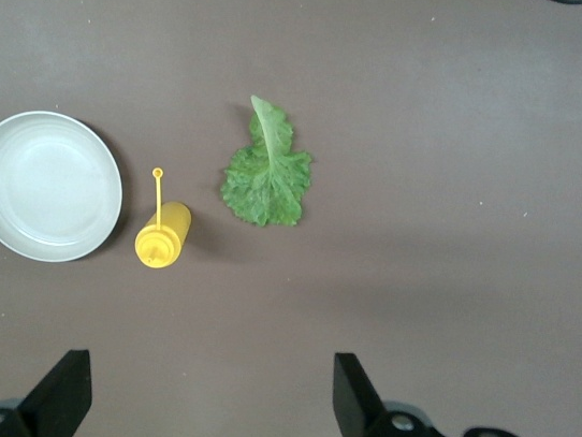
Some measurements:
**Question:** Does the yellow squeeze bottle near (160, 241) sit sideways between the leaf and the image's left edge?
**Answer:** Yes

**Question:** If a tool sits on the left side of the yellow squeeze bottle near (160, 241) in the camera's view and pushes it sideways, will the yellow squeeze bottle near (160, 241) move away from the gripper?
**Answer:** No

